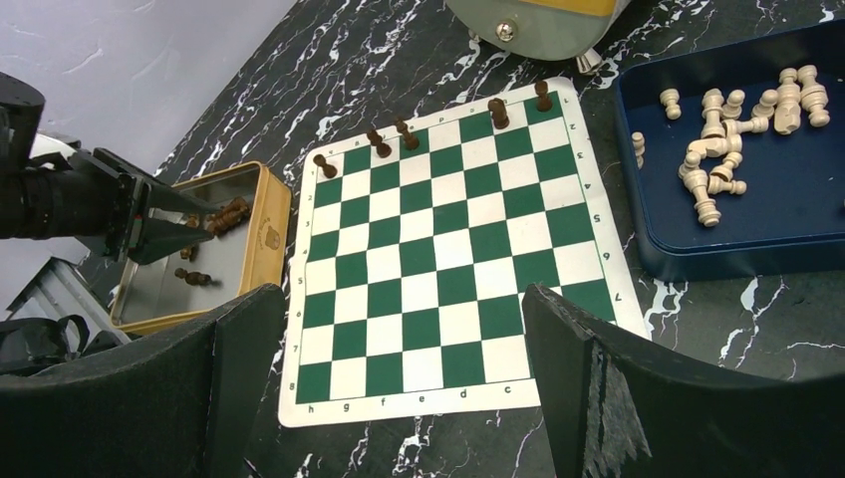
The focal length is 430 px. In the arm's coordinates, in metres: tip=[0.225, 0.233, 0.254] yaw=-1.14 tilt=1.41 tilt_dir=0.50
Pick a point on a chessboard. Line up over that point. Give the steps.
Chessboard: pixel (467, 218)
Spot straight below the gripper: (521, 403)
Offset right in the picture: about -0.030 m
Offset up in the picture: about 0.178 m
Picture right, in the arm's axes = (cos(yaw), sin(yaw)) = (cos(-1.14), sin(-1.14)) = (0.418, -0.909)
Picture up, in the arm's axes = (-sin(yaw), cos(yaw)) = (0.909, 0.418)
Move = offset right * picture right + offset up * picture up = -0.030 * (0.418, -0.909) + 0.178 * (0.909, 0.418) = (0.149, 0.102) m
Goal = tip + move = (0.225, 0.233) + (0.149, 0.102) = (0.374, 0.335) m
Length of the move = sqrt(0.149^2 + 0.102^2) = 0.181 m
Lined up before moving (within 0.02 m)? 0.181 >= 0.02, so no
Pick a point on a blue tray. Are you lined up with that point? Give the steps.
Blue tray: pixel (784, 221)
Spot straight below the gripper: (521, 403)
Offset right in the picture: about 0.219 m
Offset up in the picture: about 0.117 m
Picture right, in the arm's axes = (cos(yaw), sin(yaw)) = (cos(-1.14), sin(-1.14)) = (0.418, -0.909)
Picture up, in the arm's axes = (-sin(yaw), cos(yaw)) = (0.909, 0.418)
Move = offset right * picture right + offset up * picture up = 0.219 * (0.418, -0.909) + 0.117 * (0.909, 0.418) = (0.198, -0.150) m
Goal = tip + move = (0.225, 0.233) + (0.198, -0.150) = (0.423, 0.083) m
Length of the move = sqrt(0.198^2 + (-0.150)^2) = 0.248 m
Lined up (within 0.02 m)? 0.248 >= 0.02, so no
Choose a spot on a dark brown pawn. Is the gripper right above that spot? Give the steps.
Dark brown pawn: pixel (330, 171)
Spot straight below the gripper: (521, 403)
Offset right in the picture: about -0.192 m
Offset up in the picture: about 0.276 m
Picture right, in the arm's axes = (cos(yaw), sin(yaw)) = (cos(-1.14), sin(-1.14)) = (0.418, -0.909)
Picture up, in the arm's axes = (-sin(yaw), cos(yaw)) = (0.909, 0.418)
Move = offset right * picture right + offset up * picture up = -0.192 * (0.418, -0.909) + 0.276 * (0.909, 0.418) = (0.171, 0.290) m
Goal = tip + move = (0.225, 0.233) + (0.171, 0.290) = (0.396, 0.523) m
Length of the move = sqrt(0.171^2 + 0.290^2) = 0.337 m
Lined up (within 0.02 m)? 0.337 >= 0.02, so no
